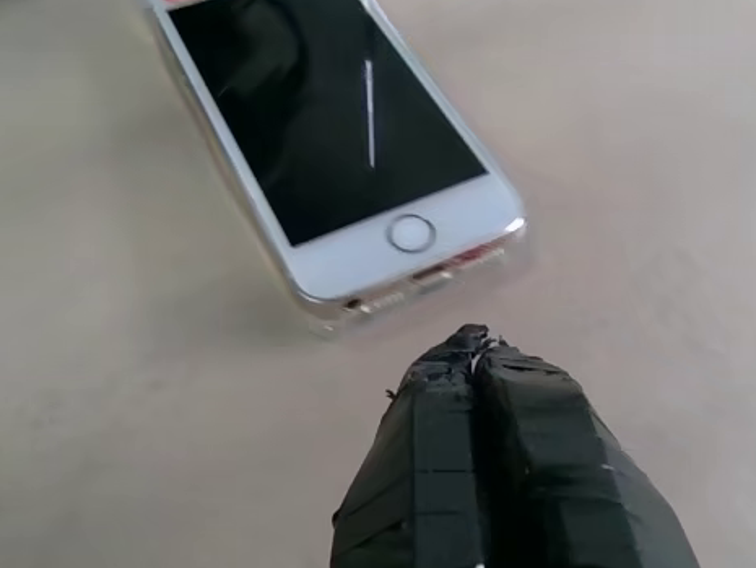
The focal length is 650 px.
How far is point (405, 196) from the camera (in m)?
0.15
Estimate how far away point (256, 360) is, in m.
0.14
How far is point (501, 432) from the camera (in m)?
0.07
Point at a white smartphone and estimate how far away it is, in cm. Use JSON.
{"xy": [371, 194], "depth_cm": 15.1}
